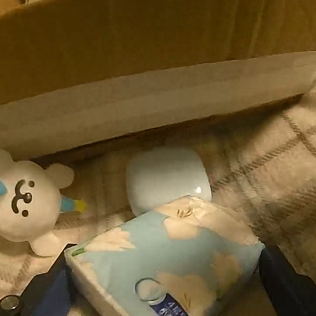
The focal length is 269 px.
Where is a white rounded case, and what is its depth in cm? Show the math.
Pixel: (167, 178)
Endpoints: (126, 186), (205, 169)
Size in the image = sqrt((205 - 126)**2 + (186 - 169)**2) = 81 px
Actual size ~ 4.8 cm
Distance = focal length * actual size / size in the image = 269 * 4.8 / 81 = 15.9 cm
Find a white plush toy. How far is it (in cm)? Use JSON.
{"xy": [7, 202], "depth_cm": 11.1}
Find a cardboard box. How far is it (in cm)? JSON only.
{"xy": [138, 54], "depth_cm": 9.9}
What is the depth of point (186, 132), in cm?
17.3
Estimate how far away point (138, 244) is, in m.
0.10
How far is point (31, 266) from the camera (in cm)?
12.2
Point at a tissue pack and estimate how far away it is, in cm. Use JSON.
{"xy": [167, 276], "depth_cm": 9.0}
